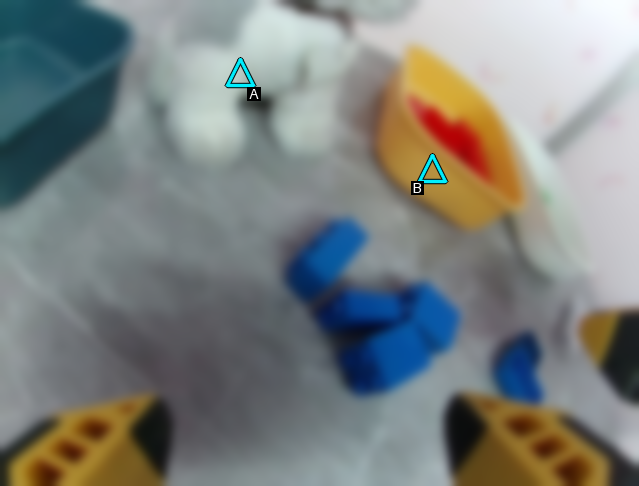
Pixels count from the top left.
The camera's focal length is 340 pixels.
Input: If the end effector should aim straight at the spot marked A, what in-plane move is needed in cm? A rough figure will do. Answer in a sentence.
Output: The gripper is lined up with the spot marked A once it moves 4 centimetres to the left and 10 centimetres up.
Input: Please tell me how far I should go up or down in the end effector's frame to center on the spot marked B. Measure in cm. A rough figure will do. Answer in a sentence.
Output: The up/down move of the end effector in its own frame that lines it up with the spot marked B is 3 centimetres up.
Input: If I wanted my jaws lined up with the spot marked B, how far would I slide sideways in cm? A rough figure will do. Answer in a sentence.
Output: The lateral shift required before the jaws line up with the spot marked B is 10 centimetres to the right.
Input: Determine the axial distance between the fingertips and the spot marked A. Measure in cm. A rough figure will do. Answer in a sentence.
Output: Moving straight along its axis, the tool tip reaches the level of the spot marked A after 14 centimetres.
